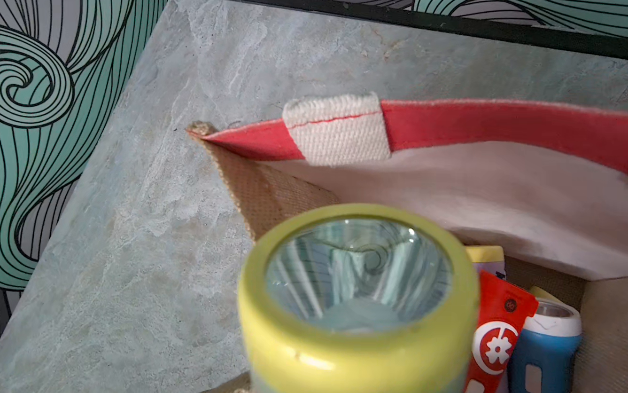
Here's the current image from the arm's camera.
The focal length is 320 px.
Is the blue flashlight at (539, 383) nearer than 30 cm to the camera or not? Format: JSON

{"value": true}

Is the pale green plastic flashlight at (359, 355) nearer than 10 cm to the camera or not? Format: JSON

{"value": true}

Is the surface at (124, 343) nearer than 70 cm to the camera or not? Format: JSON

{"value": true}

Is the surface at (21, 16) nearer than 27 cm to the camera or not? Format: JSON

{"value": false}

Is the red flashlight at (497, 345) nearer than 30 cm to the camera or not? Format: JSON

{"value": true}

